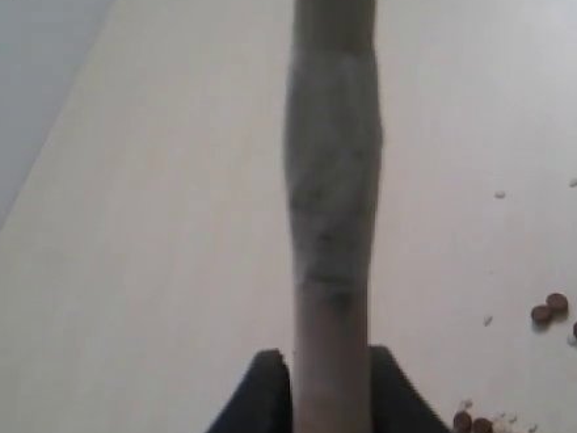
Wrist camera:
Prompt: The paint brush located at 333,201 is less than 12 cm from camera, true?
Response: Yep.

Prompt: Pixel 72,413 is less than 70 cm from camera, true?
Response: Yep.

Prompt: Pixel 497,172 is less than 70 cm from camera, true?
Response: Yep.

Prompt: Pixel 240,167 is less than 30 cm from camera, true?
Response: Nope.

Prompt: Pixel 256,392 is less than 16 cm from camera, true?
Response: Yep.

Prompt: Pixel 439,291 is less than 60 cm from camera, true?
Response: Yep.

